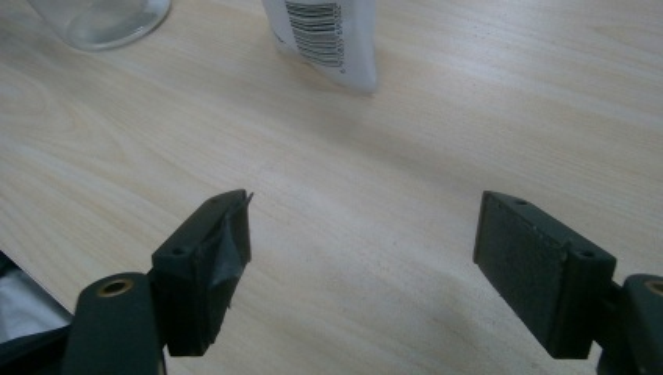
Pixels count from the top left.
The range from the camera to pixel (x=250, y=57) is 204 mm.
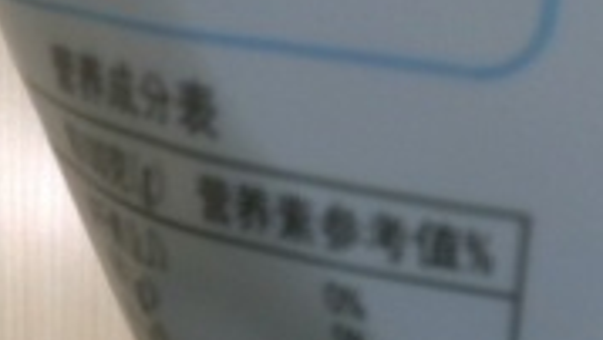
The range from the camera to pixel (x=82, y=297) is 332 mm.
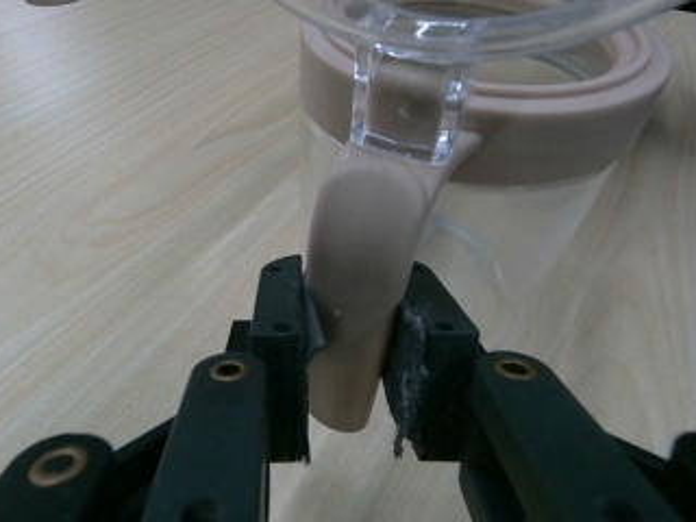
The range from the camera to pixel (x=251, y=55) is 310 mm.
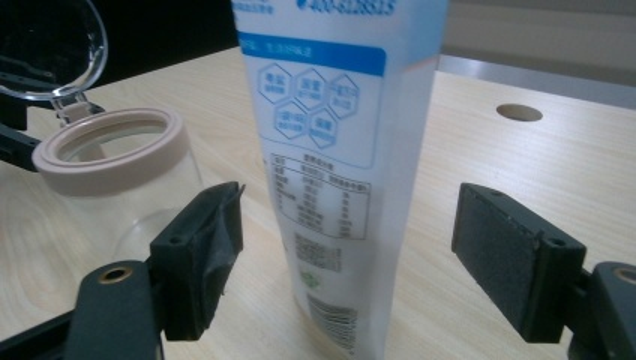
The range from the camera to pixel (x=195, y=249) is 69 mm.
